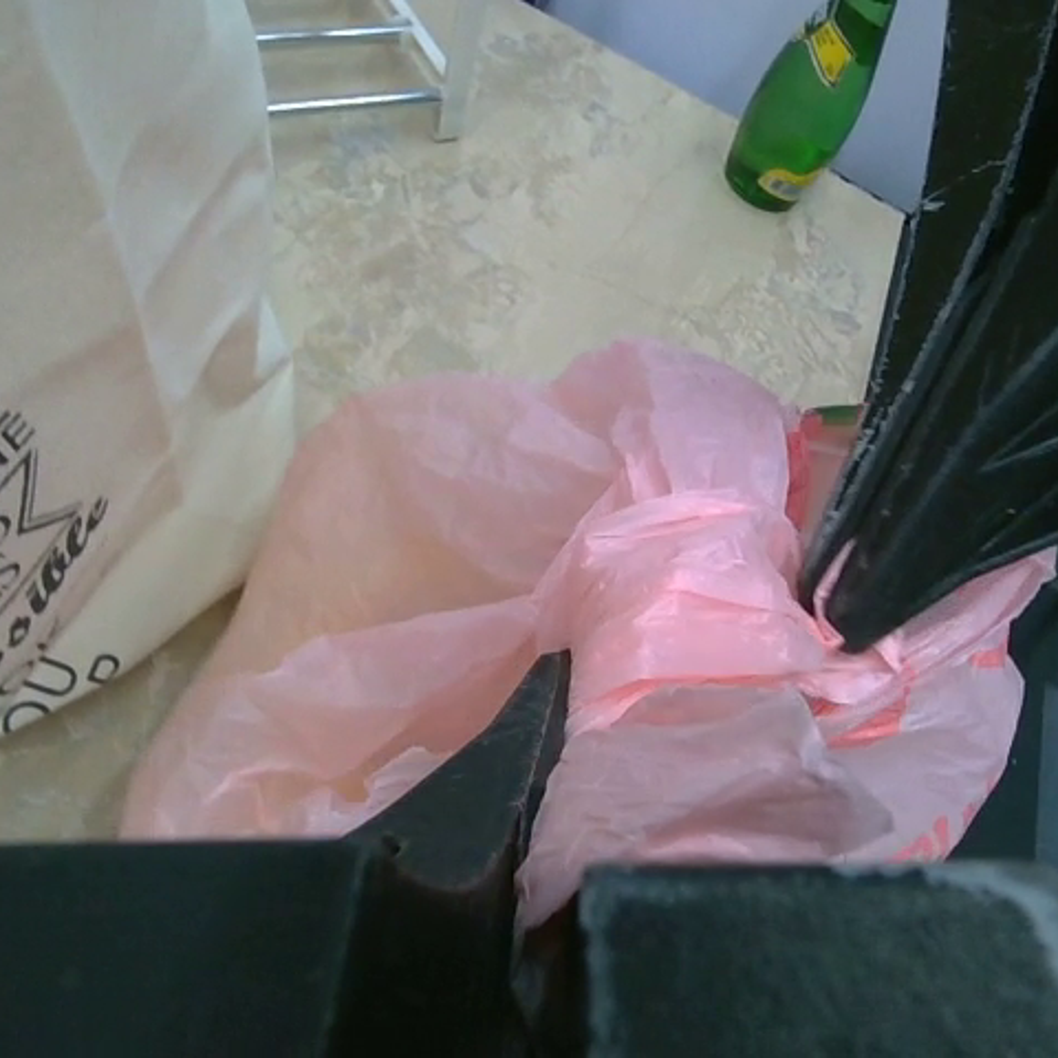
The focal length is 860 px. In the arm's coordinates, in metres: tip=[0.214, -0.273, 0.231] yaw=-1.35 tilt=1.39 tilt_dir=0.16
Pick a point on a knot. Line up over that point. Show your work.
Knot: pixel (677, 613)
Going straight down, the gripper lands at: (577, 677)
Error right in the picture ≈ 0.008 m
Error up in the picture ≈ -0.001 m
Picture right, in the arm's axes = (cos(yaw), sin(yaw)) = (cos(-1.35), sin(-1.35)) = (0.219, -0.976)
Picture up, in the arm's axes = (-sin(yaw), cos(yaw)) = (0.976, 0.219)
Move = error right × picture right + error up × picture up = 0.008 × (0.219, -0.976) + (-0.001) × (0.976, 0.219) = (0.001, -0.008) m
New position = tip + move = (0.214, -0.273) + (0.001, -0.008) = (0.215, -0.281) m
Length of the move = √(0.001² + (-0.008)²) = 0.008 m
Lined up before moving (within 0.02 m)? 0.008 < 0.02, so yes
